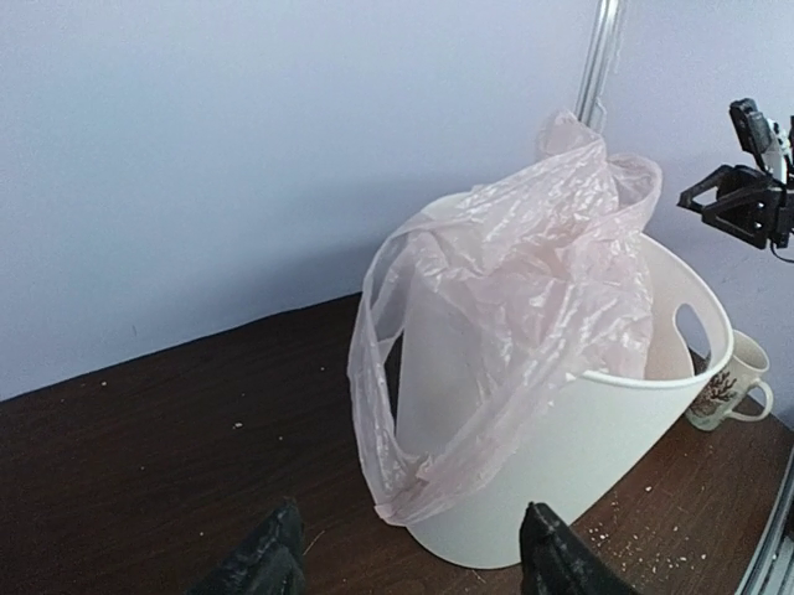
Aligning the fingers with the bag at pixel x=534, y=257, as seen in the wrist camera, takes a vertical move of 17 mm up.
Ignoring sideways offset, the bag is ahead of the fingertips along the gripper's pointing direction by 169 mm.
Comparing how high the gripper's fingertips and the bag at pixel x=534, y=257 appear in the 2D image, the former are lower.
